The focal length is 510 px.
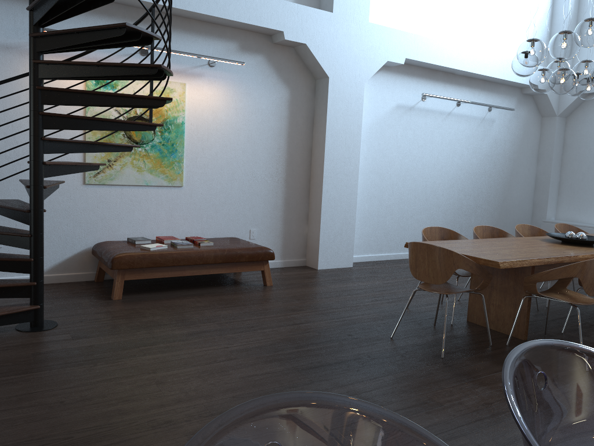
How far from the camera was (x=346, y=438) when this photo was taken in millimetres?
809

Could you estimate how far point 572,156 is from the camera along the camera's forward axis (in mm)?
9557

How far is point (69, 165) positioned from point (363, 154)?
4.36 m

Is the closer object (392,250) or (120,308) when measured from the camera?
(120,308)

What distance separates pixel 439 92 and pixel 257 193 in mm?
3620

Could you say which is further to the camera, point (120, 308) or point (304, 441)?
point (120, 308)

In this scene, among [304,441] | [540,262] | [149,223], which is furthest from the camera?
[149,223]

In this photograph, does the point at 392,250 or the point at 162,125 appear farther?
the point at 392,250

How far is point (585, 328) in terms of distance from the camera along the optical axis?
4.85 meters

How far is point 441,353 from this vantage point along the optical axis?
3.87 meters

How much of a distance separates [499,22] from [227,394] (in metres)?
8.21

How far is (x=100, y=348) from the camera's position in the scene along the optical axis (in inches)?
145

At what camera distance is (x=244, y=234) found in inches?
261

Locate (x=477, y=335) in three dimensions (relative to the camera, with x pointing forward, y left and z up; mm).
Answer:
(4441, -1555, -974)

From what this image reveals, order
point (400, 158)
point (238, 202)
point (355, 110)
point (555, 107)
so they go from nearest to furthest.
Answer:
1. point (238, 202)
2. point (355, 110)
3. point (400, 158)
4. point (555, 107)

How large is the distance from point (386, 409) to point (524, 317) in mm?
4002

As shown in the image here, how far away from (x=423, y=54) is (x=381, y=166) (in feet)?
5.68

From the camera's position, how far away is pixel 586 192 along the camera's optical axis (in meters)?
9.35

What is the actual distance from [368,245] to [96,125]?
4657 mm

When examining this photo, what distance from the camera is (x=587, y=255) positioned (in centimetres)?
442

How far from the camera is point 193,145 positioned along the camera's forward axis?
6.13 meters

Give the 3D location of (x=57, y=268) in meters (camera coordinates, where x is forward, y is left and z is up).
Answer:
(5.49, 2.55, -0.49)

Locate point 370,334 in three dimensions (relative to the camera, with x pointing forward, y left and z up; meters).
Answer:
(4.32, -0.62, -0.94)
